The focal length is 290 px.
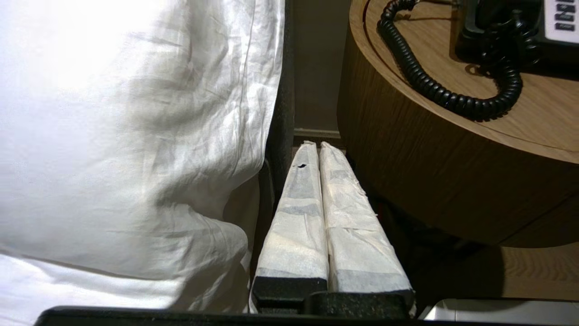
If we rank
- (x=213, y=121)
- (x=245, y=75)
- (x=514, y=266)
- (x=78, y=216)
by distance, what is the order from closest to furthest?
(x=78, y=216), (x=213, y=121), (x=245, y=75), (x=514, y=266)

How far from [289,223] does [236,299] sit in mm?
268

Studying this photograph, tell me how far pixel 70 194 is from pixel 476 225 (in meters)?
0.369

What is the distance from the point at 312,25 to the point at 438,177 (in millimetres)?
497

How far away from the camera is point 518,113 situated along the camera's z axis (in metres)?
0.259

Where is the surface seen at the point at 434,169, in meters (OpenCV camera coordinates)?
(0.142, 0.001, 0.293)

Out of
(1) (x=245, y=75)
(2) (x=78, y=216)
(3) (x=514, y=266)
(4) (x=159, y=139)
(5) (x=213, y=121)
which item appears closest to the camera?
(2) (x=78, y=216)

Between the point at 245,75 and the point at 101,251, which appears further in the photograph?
the point at 245,75

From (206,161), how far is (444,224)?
0.280m

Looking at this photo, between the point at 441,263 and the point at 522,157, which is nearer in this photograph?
the point at 522,157

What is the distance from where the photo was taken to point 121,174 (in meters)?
0.181

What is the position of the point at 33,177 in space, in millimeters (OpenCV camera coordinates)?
(-151, 5, 170)

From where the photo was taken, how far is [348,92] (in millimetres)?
375

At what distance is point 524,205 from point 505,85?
0.368 ft

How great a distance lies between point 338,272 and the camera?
7.4cm

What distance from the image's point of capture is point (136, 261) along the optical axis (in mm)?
187

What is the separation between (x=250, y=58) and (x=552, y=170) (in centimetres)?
28.2

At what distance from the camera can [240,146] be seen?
10.54 inches

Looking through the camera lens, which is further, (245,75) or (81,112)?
(245,75)

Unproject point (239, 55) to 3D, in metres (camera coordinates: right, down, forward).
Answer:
(-0.054, -0.114, 0.298)

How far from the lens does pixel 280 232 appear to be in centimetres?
8.4

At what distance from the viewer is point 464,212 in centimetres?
31.4

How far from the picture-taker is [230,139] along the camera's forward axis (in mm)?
258
